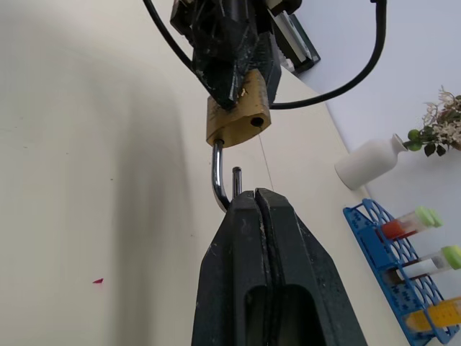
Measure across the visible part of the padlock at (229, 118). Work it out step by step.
Actual size: about 3.0 cm
Endpoints: (206, 134), (266, 94)
Apparent size = sqrt((266 - 206)^2 + (134 - 94)^2) = 72 px
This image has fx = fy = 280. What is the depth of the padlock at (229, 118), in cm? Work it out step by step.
Depth = focal length * actual size / apparent size = 280 * 3.0 / 72 = 11.7 cm
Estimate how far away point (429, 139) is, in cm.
56.3
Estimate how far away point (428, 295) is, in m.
0.47
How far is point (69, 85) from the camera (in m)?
0.27
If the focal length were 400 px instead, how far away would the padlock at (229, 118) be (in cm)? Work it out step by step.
Depth = focal length * actual size / apparent size = 400 * 3.0 / 72 = 16.7 cm
